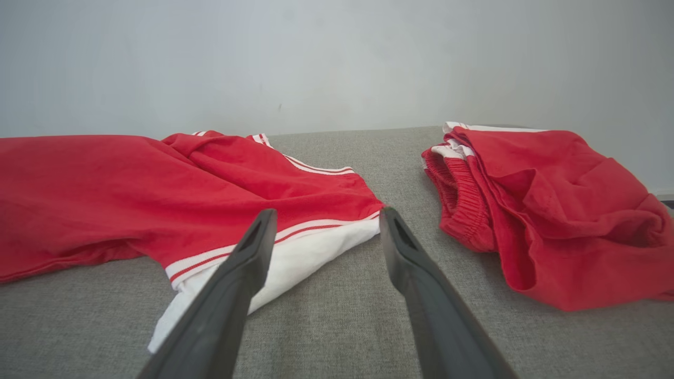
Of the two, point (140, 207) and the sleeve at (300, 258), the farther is point (140, 207).
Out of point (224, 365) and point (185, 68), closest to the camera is point (224, 365).
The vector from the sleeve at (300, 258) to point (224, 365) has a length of 3.9 inches.
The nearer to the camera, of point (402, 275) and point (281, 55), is point (402, 275).
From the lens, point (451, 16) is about 17.1 inches away.
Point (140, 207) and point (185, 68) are 15.6 inches apart.
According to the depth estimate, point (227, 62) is 18.8 inches from the camera.
